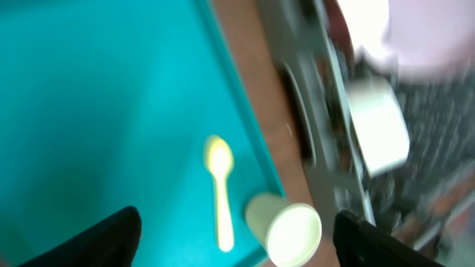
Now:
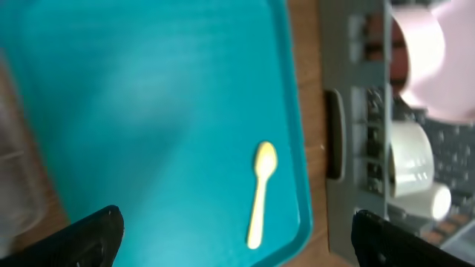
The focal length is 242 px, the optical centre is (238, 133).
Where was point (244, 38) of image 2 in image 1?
[164, 31]
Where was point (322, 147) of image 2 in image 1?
[289, 132]
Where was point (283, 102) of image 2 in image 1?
[228, 91]
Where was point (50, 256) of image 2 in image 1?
on the gripper
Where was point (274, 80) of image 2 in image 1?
[211, 69]
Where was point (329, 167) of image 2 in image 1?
[303, 151]
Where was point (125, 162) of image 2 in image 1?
[55, 185]
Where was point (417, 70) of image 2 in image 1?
[359, 23]
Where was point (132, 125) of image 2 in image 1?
[54, 147]
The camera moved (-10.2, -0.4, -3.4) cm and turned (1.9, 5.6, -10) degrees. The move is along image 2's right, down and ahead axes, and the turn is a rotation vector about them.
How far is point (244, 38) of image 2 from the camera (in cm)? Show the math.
Same point in image 1: (164, 31)
Lens distortion: small
With the camera's turn undone = (164, 31) rotated by (-1.9, -5.6, 10) degrees = (157, 24)
Disparity in x = 157 − 244 = -87 px
Pixels from centre = 157 − 238 = -81 px
Depth = (focal length × move right − pixels from centre × move ahead) ÷ disparity = (242 × (-10.2) − (-81) × (-3.4)) ÷ (-87) = (-2468.4 − 275.4) ÷ (-87) = -2743.8 ÷ (-87) = 31.5 cm
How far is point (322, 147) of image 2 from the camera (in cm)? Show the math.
Same point in image 1: (289, 132)
Lens distortion: small
With the camera's turn undone = (289, 132) rotated by (-1.9, -5.6, 10) degrees = (264, 147)
Disparity in x = 264 − 322 = -58 px
Pixels from centre = 264 − 238 = 26 px
Depth = (focal length × move right − pixels from centre × move ahead) ÷ disparity = (242 × (-10.2) − 26 × (-3.4)) ÷ (-58) = (-2468.4 − (-88.4)) ÷ (-58) = -2380 ÷ (-58) = 41.0 cm
